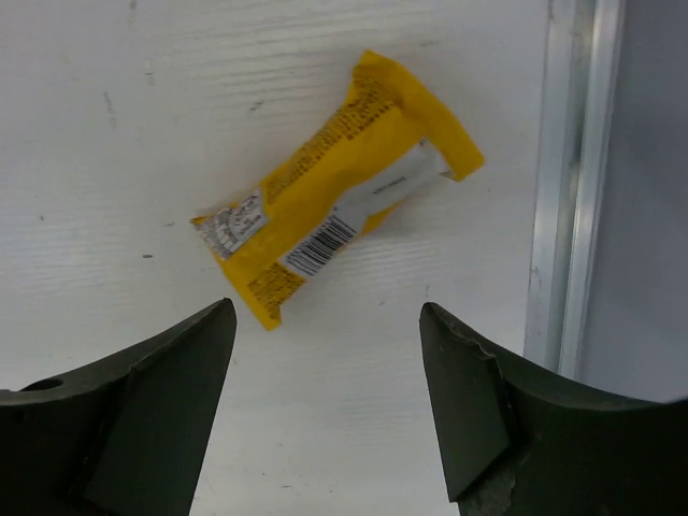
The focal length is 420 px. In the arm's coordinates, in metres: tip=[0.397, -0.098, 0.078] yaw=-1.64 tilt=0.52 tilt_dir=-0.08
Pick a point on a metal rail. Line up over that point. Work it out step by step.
Metal rail: at (570, 160)
Spot straight below the gripper: (329, 270)
Error right in the image ≈ 0.114 m
Error up in the image ≈ 0.045 m
Image right, in the arm's axes = (cos(yaw), sin(yaw)) = (cos(-1.64), sin(-1.64)) = (-0.069, -0.998)
Image up, in the arm's axes = (-sin(yaw), cos(yaw)) = (0.998, -0.069)
Move = error right · image right + error up · image up = 0.114 · (-0.069, -0.998) + 0.045 · (0.998, -0.069) = (0.037, -0.117) m
Target = tip + move = (0.397, -0.098) + (0.037, -0.117) = (0.434, -0.215) m
Length of the move = √(0.037² + (-0.117)²) = 0.123 m
Lined up before the move (within 0.02 m)? 0.123 ≥ 0.02, so no
